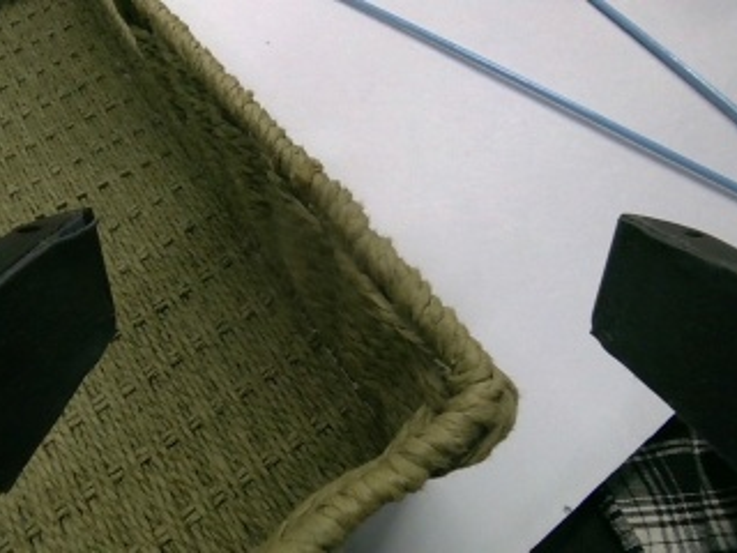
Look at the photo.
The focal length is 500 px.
How far back from the lens is the surface at column 558, row 162?
(A) 26.4 cm
(B) 57.2 cm
(A) 26.4 cm
How far back from the lens is the surface at column 705, row 367?
(A) 2.2 cm
(B) 1.2 cm
(C) 4.0 cm
(D) 7.5 cm
(D) 7.5 cm
How far back from the lens is the surface at column 157, row 148?
(A) 11.6 cm
(B) 25.1 cm
(C) 17.0 cm
(D) 7.9 cm
(B) 25.1 cm
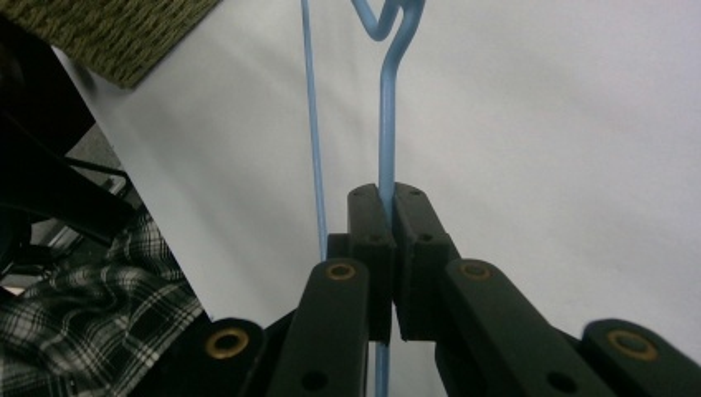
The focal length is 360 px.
How far back from the lens is the surface at column 144, row 55?
(A) 51.2 cm
(B) 80.3 cm
(C) 125.8 cm
(D) 32.7 cm
(D) 32.7 cm
How far back from the lens is the surface at column 619, row 114?
(A) 19.4 cm
(B) 28.1 cm
(C) 13.4 cm
(A) 19.4 cm
How far back from the lens is the surface at column 551, row 53?
(A) 2.9 cm
(B) 11.1 cm
(C) 21.5 cm
(D) 5.7 cm
(C) 21.5 cm
